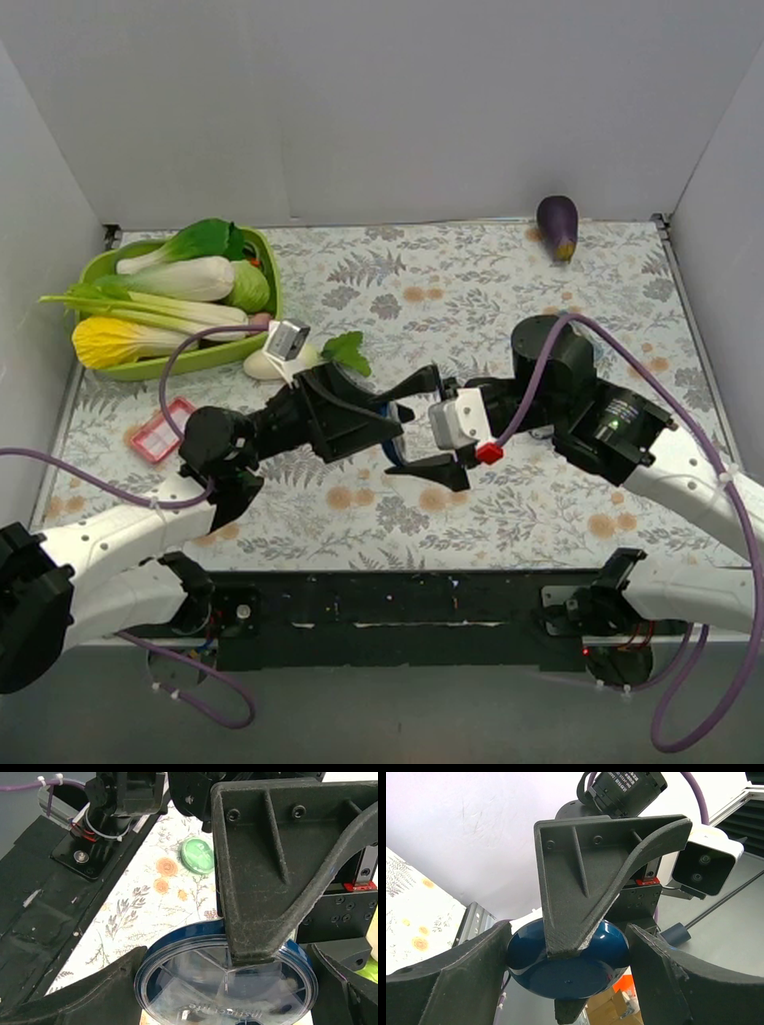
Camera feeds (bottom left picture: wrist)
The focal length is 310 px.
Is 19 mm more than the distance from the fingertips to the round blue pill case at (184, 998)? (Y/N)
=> N
